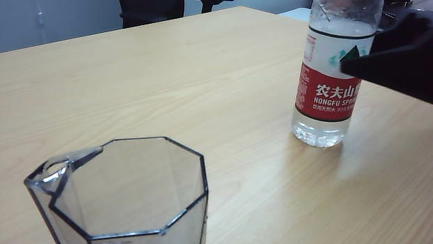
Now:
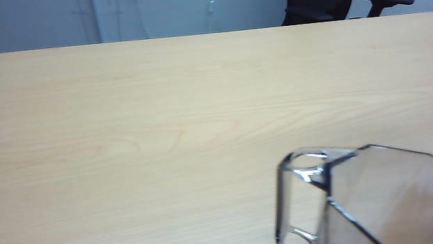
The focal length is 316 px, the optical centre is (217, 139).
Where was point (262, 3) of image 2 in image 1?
[98, 9]
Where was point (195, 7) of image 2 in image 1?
[21, 20]
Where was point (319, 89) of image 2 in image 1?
[136, 90]
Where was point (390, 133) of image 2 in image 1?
[196, 119]
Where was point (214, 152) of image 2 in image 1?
[13, 180]
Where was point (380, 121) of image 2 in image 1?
[188, 110]
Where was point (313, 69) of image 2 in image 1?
[131, 72]
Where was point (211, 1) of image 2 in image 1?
[40, 13]
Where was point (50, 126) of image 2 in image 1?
out of view
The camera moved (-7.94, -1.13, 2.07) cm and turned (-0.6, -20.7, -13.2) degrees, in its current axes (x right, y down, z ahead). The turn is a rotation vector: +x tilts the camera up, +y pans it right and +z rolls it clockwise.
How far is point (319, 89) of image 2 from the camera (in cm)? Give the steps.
Same point in image 1: (136, 90)
Lens distortion: small
Without the rotation = (136, 90) rotated by (0.6, 20.7, 13.2) degrees = (264, 84)
Shift in x = 264 - 319 = -55 px
Pixels from centre = 264 - 217 = 47 px
Depth = (focal length * move right - pixels from centre * move ahead) / shift = (316 * (-7.94) - 47 * 2.07) / (-55) = (-2509.04 - 97.29) / (-55) = -2606.33 / (-55) = 47.4 cm
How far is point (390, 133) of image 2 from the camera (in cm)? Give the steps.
Same point in image 1: (196, 119)
Lens distortion: small
Without the rotation = (196, 119) rotated by (0.6, 20.7, 13.2) degrees = (318, 124)
Shift in x = 318 - 390 = -72 px
Pixels from centre = 318 - 217 = 101 px
Depth = (focal length * move right - pixels from centre * move ahead) / shift = (316 * (-7.94) - 101 * 2.07) / (-72) = (-2509.04 - 209.07) / (-72) = -2718.11 / (-72) = 37.8 cm
